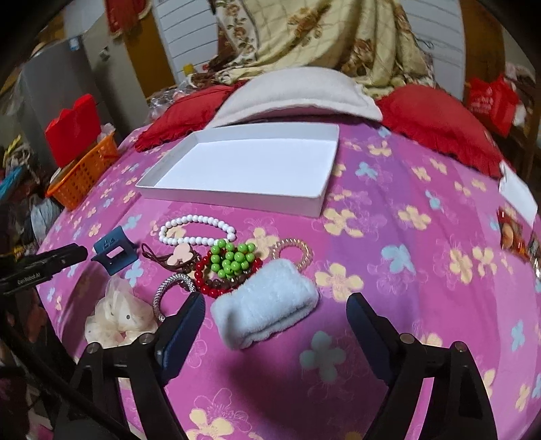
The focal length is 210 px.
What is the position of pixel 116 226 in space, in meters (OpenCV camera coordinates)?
(-0.292, -0.027, 0.309)

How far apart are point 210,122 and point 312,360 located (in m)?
0.55

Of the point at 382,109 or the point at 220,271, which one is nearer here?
the point at 220,271

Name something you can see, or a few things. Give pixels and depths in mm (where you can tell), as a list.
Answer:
- fluffy white band (264, 308)
- white bead necklace (189, 241)
- clear coil tie (304, 250)
- empty white box (236, 202): 264 mm
- silver bangle (163, 287)
- orange basket (84, 172)

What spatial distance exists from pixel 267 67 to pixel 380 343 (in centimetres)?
104.3

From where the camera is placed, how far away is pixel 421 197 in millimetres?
228

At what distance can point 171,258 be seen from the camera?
0.23 metres

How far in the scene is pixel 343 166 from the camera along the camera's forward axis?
29.4 cm

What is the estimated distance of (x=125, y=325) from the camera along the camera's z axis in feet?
0.50

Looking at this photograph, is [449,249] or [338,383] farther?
[449,249]

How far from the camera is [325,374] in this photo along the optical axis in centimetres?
13.8

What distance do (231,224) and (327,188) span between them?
0.14 meters

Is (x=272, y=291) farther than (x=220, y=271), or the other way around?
(x=220, y=271)

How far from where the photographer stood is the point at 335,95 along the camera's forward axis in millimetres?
357

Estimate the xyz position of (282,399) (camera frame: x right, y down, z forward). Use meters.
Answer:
(0.008, 0.126, 0.130)

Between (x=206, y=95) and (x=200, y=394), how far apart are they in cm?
70.5

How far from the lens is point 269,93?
398 millimetres

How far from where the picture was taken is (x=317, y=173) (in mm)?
291
